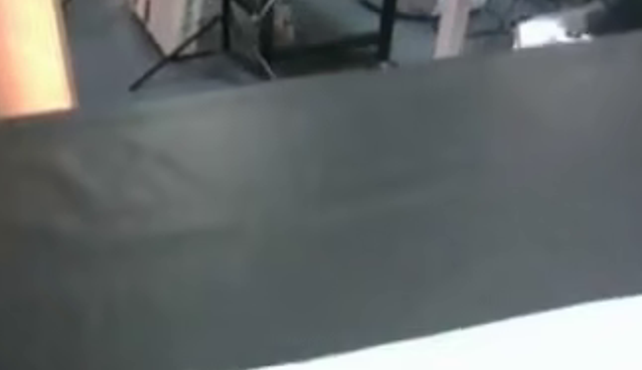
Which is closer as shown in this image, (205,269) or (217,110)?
(205,269)

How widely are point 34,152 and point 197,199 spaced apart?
5.60 inches

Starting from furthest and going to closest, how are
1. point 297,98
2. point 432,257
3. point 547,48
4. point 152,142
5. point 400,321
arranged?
point 547,48, point 297,98, point 152,142, point 432,257, point 400,321

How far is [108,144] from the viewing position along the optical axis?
488mm

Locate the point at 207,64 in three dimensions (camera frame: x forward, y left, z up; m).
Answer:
(2.558, 0.446, 0.463)

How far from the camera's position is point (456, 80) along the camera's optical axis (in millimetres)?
609

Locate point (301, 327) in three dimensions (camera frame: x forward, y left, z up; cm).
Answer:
(34.7, 1.1, -7.6)

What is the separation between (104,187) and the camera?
0.441 metres

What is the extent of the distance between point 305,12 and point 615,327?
2.941 metres

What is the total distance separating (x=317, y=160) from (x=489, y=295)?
0.542ft

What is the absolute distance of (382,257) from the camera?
15.77 inches

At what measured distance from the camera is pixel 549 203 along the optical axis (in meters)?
0.461

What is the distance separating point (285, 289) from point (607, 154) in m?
0.280

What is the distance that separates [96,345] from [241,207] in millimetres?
144

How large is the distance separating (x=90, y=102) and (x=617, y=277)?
216.9 centimetres

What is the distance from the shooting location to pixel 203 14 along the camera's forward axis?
2.514 meters

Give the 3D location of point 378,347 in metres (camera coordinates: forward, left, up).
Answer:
(0.340, -0.029, -0.084)

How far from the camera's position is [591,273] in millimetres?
403

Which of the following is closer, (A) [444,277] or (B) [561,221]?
(A) [444,277]

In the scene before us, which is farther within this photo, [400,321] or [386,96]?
[386,96]

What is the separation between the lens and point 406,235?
421 millimetres

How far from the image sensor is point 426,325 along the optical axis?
1.173 feet

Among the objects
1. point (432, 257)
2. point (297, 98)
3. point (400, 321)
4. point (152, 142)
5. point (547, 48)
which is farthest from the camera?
point (547, 48)
